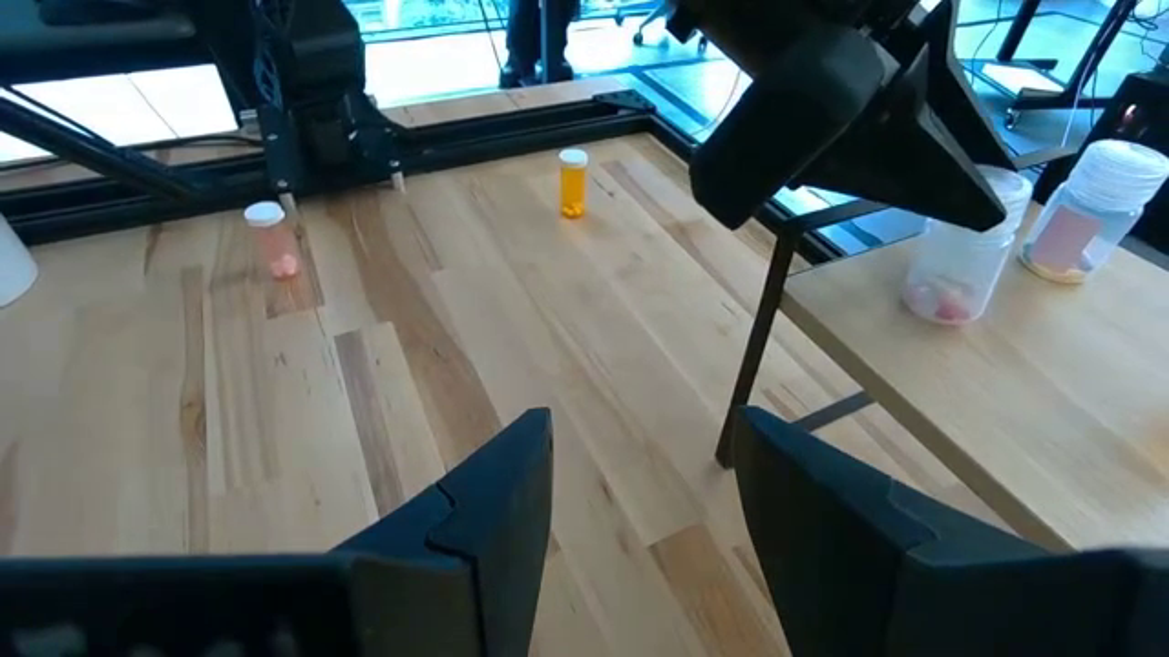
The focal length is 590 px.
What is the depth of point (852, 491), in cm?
7.2
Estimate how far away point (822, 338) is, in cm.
26.1
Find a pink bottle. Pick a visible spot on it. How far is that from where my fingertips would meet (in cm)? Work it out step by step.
Where the fingertips would meet: pixel (654, 429), depth ≈ 10.9 cm
Pink bottle: pixel (265, 212), depth ≈ 45.9 cm
Forward = object depth - fingertip depth = 45.9 - 10.9 = 35.0 cm
Right of the fingertips ≈ -26.9 cm
Down from the fingertips ≈ -10.9 cm
Straight-line distance = √(forward² + right² + down²) = √(35.0² + (-26.9)² + (-10.9)²) = 45.5 cm
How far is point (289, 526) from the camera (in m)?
0.331
